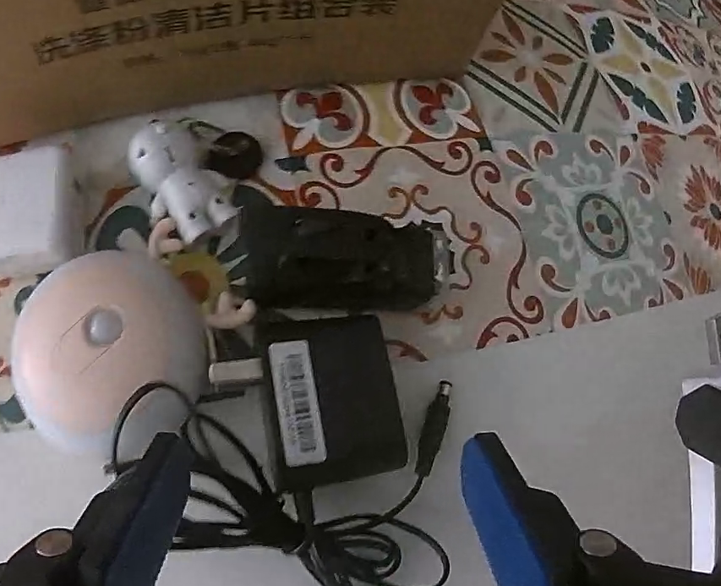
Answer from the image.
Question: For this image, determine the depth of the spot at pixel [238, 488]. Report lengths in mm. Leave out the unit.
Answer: 143

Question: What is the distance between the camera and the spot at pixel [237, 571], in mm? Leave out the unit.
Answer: 159

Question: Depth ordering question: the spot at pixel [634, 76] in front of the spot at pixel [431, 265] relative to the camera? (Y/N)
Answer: N

